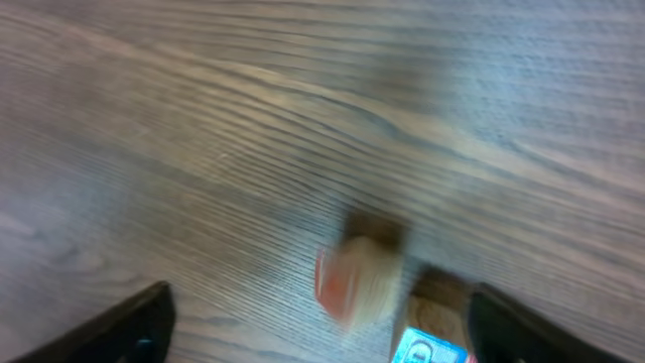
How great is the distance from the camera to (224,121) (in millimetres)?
195

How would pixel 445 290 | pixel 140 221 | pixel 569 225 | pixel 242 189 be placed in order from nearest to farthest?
pixel 569 225 → pixel 445 290 → pixel 242 189 → pixel 140 221

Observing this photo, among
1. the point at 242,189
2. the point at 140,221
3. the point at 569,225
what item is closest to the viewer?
the point at 569,225

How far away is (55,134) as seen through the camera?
0.23m

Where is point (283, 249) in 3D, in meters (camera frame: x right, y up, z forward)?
(-0.022, -0.043, 0.202)

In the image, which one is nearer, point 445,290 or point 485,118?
point 485,118

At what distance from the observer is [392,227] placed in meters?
0.18

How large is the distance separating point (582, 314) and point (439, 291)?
2.65 inches

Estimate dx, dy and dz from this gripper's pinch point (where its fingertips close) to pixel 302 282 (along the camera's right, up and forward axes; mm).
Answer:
(-10, -29, 108)

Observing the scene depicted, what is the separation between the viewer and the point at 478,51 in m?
0.15

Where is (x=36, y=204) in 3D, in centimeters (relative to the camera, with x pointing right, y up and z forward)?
(-22.4, -1.9, 25.7)

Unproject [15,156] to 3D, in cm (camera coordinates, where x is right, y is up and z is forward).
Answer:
(-23.6, 1.8, 25.2)

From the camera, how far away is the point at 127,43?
0.664ft

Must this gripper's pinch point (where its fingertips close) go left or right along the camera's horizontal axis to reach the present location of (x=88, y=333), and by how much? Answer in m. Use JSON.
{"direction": "left", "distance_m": 0.045}

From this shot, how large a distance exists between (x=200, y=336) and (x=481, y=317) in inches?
8.41

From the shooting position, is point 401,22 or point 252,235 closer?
point 401,22

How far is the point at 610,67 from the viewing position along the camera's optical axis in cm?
13.9

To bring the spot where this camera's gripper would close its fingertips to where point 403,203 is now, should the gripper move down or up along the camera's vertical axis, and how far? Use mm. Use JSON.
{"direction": "up", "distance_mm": 23}

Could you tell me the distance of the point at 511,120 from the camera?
0.15 m

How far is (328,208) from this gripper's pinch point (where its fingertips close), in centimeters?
9.5

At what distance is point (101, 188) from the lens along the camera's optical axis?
9.19 inches

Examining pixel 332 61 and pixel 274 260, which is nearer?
pixel 332 61

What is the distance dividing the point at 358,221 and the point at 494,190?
0.07m

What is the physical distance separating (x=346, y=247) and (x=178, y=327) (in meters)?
0.15

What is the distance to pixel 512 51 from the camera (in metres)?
0.15

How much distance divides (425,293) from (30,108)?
11.78 inches

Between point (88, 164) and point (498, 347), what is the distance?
265 mm
